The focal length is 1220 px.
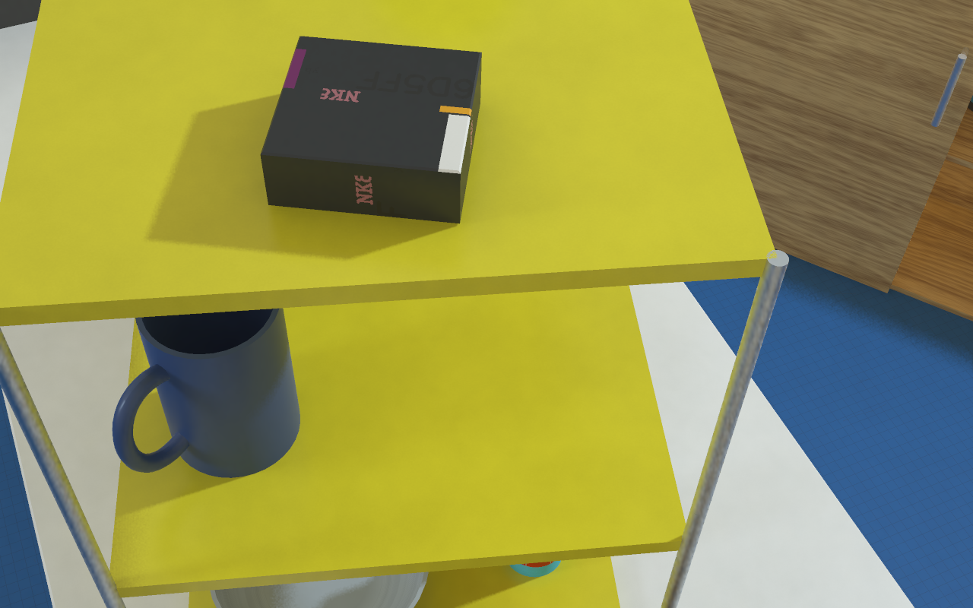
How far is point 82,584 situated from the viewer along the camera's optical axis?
0.88 meters

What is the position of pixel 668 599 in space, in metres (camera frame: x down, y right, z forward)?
(0.168, 0.104, 0.698)

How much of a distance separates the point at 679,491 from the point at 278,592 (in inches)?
12.31

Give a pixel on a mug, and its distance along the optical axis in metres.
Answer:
(214, 393), 0.608 metres

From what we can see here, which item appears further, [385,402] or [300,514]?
[385,402]

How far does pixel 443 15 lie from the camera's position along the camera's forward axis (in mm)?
571

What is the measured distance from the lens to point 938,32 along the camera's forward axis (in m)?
1.56

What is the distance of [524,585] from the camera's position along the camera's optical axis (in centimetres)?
87.8

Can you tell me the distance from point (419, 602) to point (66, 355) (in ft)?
1.23

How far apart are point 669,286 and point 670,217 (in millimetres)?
594

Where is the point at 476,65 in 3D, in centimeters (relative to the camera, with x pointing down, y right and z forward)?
(-9.8, -0.4, 50.3)

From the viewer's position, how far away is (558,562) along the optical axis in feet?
2.90

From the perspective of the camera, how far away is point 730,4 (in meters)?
1.68

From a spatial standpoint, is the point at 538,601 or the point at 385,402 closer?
the point at 385,402

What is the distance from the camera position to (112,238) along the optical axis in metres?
0.48

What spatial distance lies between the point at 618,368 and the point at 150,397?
272mm

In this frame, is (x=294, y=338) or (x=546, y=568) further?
(x=546, y=568)

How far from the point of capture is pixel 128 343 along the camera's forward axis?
1.02 metres
